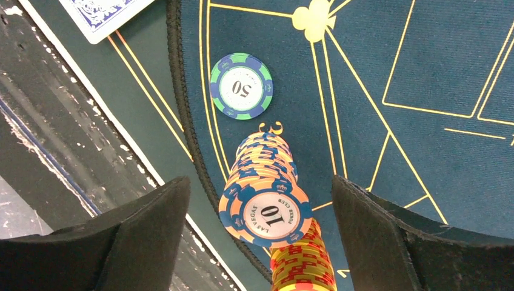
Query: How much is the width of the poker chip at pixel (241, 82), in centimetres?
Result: About 4.0 centimeters.
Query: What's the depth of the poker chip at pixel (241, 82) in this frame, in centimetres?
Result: About 16.3 centimeters.
